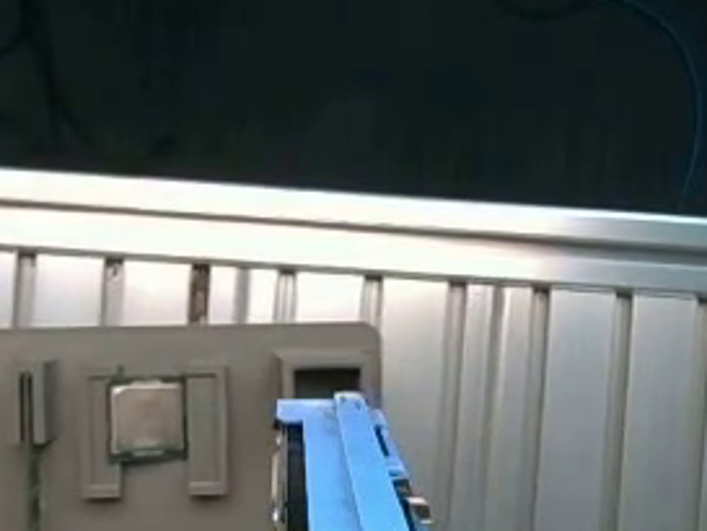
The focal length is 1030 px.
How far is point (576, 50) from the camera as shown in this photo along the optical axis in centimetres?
133.5

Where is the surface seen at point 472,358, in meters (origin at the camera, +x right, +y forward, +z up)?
(0.055, 0.478, -0.044)

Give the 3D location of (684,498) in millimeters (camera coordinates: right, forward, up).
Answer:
(156, 485, -111)

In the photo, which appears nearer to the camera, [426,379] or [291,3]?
[426,379]

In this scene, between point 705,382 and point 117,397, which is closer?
point 117,397

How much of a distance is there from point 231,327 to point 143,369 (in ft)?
0.143

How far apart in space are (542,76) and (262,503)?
0.980 meters

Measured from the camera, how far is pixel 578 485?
0.480 meters

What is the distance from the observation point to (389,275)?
477 mm

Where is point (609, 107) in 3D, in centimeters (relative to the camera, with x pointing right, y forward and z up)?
(32.6, 133.7, 20.0)

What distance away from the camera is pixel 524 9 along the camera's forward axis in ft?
4.366

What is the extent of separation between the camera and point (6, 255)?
460 mm

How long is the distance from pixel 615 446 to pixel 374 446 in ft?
1.096

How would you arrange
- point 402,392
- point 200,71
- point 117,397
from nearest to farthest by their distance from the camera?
point 117,397 → point 402,392 → point 200,71

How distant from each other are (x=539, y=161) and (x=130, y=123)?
51.8 centimetres

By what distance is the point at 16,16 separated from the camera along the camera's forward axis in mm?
1271

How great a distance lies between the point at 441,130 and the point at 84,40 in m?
0.460

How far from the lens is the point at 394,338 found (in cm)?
47.6

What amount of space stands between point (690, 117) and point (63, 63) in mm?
797

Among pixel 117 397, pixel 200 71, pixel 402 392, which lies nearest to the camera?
pixel 117 397

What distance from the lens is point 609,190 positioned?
1.334m

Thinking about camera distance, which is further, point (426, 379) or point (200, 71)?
point (200, 71)

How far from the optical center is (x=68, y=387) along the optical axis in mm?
449
